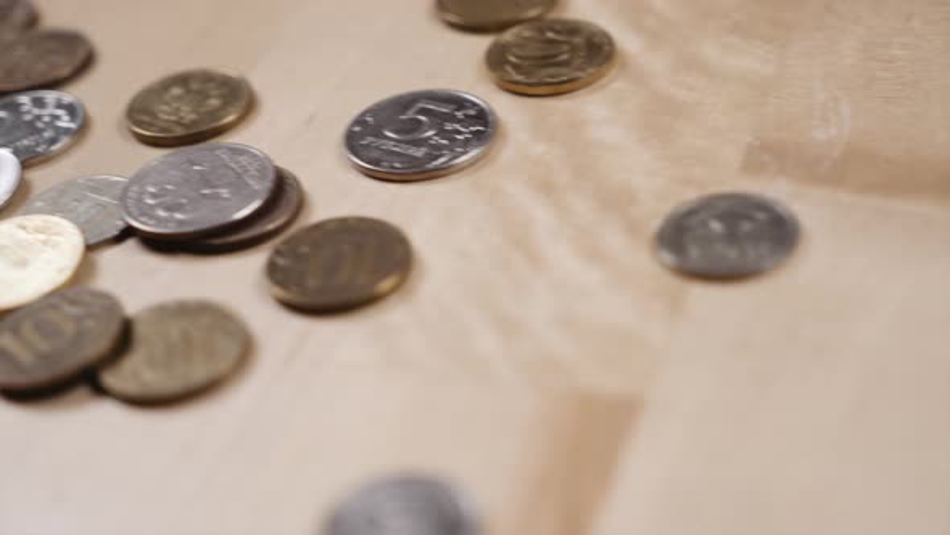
Which is the closer of the two, the gold-colored coin at (189, 107) or the brass coin at (176, 353)?
=> The brass coin.
At what distance from the camera does the blurred coin at (421, 134) appear? Measure in centimetres.
=> Approximately 26.1 centimetres.
What depth does the camera see the coin at (198, 190) at? Measure in centimetres.
=> Approximately 25.4 centimetres.
Find the depth of the point at (58, 347). Measure in centimetres.
=> Approximately 23.0 centimetres.
How far from the camera would you say the point at (459, 443) is? Measure in centimetres.
=> Approximately 21.4 centimetres.
Depth of the point at (268, 437) from the viewer? Measure in centimetres.
=> Approximately 21.9 centimetres.
What's the camera's distance to the point at (669, 411)? Measure in centimetres.
=> Approximately 21.4 centimetres.
Say how far the blurred coin at (421, 134) is from the coin at (198, 190). Measure in centimetres.
=> Approximately 3.7 centimetres.
